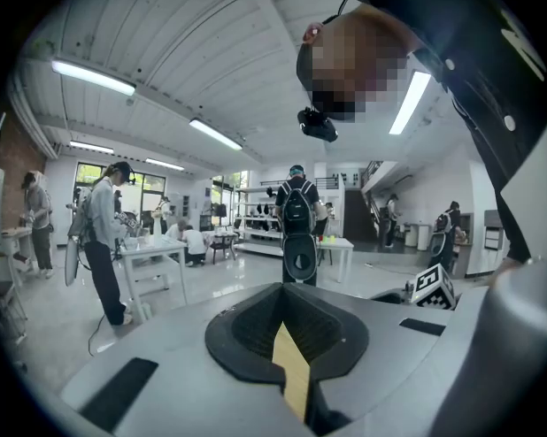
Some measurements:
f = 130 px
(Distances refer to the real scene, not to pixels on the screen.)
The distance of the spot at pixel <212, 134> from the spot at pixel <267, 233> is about 2.5 m.
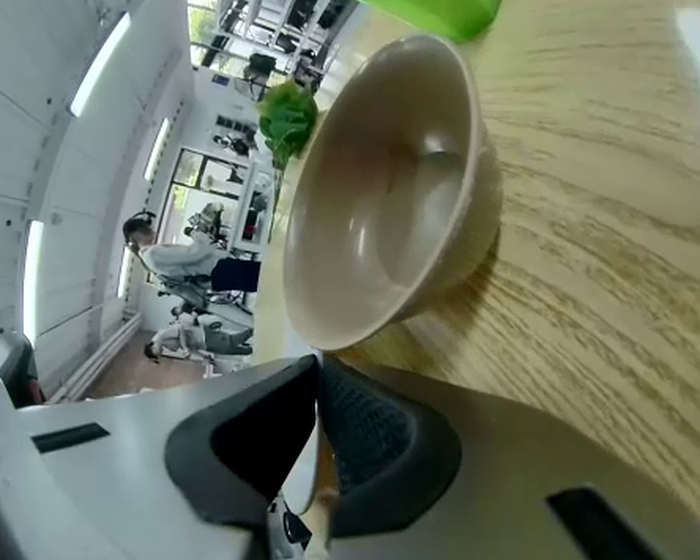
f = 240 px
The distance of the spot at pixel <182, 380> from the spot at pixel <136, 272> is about 2.5 m.
